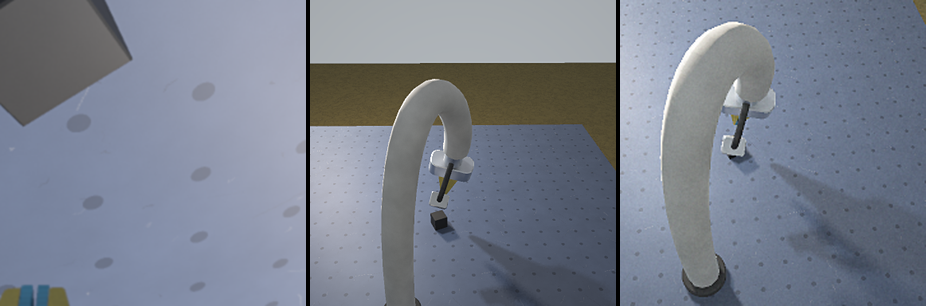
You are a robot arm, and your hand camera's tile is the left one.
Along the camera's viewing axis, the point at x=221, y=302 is 39 centimeters out.
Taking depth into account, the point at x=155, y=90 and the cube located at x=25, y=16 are 9 centimeters apart.
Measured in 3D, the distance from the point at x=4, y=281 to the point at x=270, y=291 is 18 centimeters.
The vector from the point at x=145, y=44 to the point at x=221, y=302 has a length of 22 centimeters.
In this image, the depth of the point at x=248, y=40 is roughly 24 centimeters.
